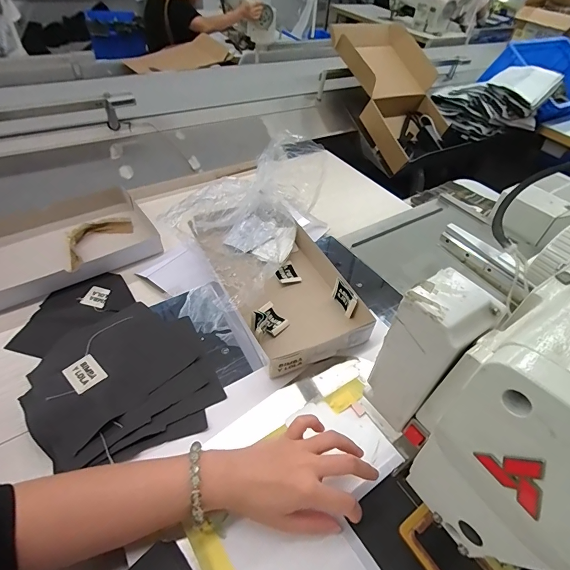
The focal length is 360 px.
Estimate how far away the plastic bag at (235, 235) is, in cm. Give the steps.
Opposite edges: (199, 251), (324, 151)
Real size ≈ 24.7 cm
Size in pixels = √((324 - 199)² + (251 - 151)²) = 160 px
Distance = focal length · real size / size in pixels = 360 · 24.7 / 160 = 55.6 cm
